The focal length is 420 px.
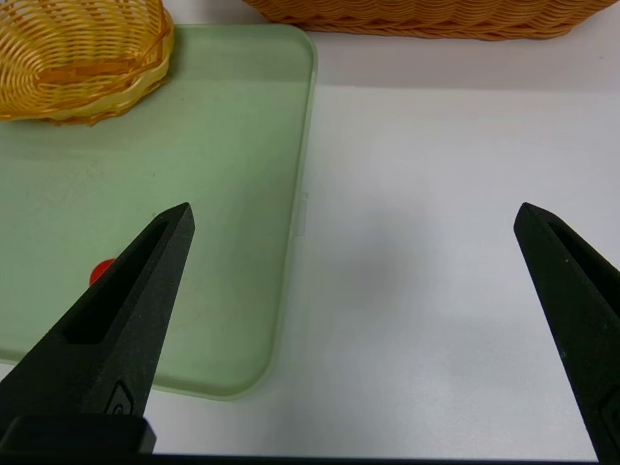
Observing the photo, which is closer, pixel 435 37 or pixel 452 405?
pixel 452 405

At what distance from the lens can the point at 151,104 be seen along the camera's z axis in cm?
32.9

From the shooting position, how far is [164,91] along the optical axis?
0.331 metres

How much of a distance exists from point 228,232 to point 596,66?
0.902ft

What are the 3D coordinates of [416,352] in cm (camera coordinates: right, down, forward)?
(6.5, 7.3, 25.2)

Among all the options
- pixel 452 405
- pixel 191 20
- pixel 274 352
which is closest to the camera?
pixel 452 405

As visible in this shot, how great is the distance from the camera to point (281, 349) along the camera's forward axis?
0.876 ft

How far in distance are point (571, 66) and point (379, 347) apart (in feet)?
0.756

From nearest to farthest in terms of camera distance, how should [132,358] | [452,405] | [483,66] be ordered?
[132,358] < [452,405] < [483,66]

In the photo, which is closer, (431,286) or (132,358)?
(132,358)

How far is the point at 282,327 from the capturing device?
0.270 meters

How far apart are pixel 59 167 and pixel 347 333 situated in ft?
0.842

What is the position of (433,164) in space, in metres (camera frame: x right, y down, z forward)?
(0.083, -0.046, 0.281)

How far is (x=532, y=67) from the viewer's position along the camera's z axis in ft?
0.938

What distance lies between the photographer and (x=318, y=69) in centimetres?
31.4

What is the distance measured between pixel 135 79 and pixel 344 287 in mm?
198

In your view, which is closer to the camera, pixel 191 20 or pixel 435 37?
pixel 435 37

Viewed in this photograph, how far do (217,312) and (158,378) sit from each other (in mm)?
57

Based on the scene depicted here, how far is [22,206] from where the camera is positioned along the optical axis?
32.7 centimetres

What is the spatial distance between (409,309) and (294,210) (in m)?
0.100

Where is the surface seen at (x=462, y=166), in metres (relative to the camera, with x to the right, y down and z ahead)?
(0.101, -0.044, 0.277)

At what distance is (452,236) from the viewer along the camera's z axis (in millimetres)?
266

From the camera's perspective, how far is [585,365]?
8.2 cm
